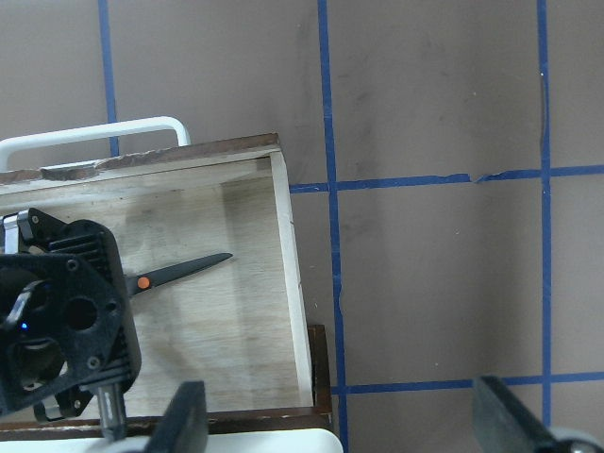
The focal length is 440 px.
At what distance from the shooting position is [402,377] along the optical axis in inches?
20.10

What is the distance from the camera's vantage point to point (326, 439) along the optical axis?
29.6 centimetres

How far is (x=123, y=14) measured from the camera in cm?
48.2

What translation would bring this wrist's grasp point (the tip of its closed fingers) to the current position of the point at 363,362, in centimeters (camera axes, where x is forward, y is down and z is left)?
(35.0, 10.3, -5.5)

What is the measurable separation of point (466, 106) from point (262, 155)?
0.858 feet

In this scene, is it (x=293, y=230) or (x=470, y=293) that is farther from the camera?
(x=470, y=293)

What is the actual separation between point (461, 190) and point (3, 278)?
42.9 centimetres

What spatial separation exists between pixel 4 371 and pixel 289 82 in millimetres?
379

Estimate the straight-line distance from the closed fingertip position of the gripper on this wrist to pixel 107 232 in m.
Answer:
0.19

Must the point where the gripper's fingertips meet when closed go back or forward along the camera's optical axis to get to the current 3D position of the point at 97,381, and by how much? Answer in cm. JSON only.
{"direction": "forward", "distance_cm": 9.4}

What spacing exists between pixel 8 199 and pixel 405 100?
39.3cm

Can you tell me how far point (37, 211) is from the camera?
28.9 cm

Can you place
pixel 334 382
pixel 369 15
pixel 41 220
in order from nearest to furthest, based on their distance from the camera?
pixel 41 220, pixel 369 15, pixel 334 382

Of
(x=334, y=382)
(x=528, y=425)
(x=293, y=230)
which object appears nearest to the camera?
(x=528, y=425)

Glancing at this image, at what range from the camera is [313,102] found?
486 millimetres

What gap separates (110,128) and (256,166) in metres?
0.12

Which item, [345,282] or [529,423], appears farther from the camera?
[345,282]

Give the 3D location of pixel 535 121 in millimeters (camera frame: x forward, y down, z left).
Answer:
(482, -114, -252)

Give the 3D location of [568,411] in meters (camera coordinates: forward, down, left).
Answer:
(0.510, 0.222, -0.307)

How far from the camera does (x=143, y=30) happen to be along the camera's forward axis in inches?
19.03

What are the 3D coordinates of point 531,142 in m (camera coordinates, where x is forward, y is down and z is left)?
(0.484, -0.090, -0.249)

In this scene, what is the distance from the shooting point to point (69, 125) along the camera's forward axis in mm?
495

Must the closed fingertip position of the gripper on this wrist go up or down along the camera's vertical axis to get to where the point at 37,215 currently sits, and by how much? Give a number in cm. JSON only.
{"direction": "up", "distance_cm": 6.5}

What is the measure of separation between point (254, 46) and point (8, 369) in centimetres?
39.0

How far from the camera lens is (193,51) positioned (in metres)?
0.48

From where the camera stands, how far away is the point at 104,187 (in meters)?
0.36

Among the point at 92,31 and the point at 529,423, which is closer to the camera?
the point at 529,423
